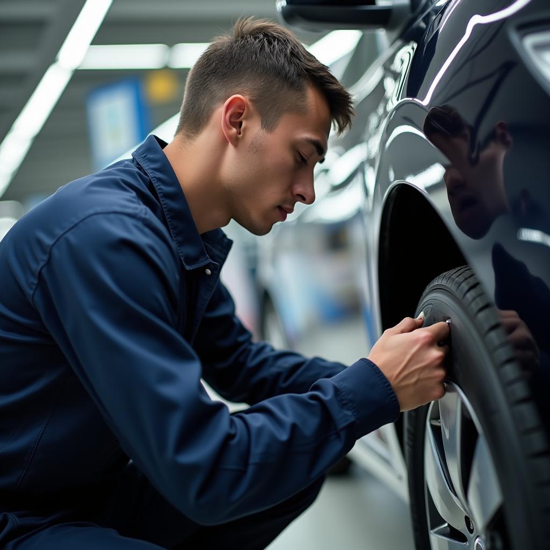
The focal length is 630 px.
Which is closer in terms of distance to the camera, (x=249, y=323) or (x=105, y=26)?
(x=249, y=323)

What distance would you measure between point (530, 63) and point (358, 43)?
1146 millimetres

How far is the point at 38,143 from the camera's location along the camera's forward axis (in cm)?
1159

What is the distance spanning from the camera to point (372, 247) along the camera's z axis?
1.15 meters

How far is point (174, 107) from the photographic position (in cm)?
1089

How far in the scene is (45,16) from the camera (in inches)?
224

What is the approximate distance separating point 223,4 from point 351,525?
565 cm

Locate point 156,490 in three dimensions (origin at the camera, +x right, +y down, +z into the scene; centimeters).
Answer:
(-23, 41, 120)

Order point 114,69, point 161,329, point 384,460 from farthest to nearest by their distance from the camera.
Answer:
1. point 114,69
2. point 384,460
3. point 161,329

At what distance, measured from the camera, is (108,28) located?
20.8ft

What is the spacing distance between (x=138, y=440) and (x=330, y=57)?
1830 millimetres

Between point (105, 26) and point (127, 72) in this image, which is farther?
point (127, 72)

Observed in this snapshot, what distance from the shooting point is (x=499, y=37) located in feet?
2.15

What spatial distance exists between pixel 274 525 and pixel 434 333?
0.57 meters

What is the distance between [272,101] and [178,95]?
9.04m

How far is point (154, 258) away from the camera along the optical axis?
832mm

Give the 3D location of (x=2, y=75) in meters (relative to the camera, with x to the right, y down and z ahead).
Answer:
(-3.15, -2.31, 7.31)

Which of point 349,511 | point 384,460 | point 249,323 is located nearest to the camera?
point 384,460

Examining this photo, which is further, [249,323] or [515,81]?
[249,323]

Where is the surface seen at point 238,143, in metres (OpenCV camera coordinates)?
(-0.06, -0.22, 1.05)

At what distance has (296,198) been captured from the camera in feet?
3.59

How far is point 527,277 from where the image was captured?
0.62m
